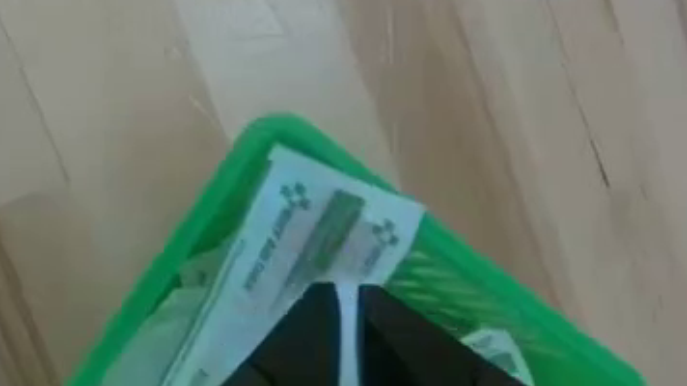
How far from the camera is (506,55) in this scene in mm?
204

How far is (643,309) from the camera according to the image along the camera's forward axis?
223 mm

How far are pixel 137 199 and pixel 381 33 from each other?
0.088m

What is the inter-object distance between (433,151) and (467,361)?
0.128 meters

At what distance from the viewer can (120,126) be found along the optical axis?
0.569 feet

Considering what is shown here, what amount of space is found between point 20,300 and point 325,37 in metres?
0.116

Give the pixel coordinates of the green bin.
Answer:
[247,168]

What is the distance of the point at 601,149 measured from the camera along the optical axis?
8.48 inches

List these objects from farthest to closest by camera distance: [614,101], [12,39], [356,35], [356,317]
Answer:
1. [614,101]
2. [356,35]
3. [12,39]
4. [356,317]

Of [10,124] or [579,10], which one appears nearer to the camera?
[10,124]

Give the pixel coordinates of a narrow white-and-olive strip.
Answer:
[317,230]

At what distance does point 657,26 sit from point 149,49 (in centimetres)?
16.7

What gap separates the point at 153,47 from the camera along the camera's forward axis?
175mm

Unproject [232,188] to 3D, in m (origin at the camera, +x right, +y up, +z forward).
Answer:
(-0.023, 0.001, 0.129)

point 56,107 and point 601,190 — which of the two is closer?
point 56,107

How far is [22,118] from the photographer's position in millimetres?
166

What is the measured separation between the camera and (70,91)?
0.555ft

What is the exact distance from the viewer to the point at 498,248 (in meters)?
0.207

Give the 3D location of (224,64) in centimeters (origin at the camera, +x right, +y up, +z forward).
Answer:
(-3.5, 3.7, 18.0)
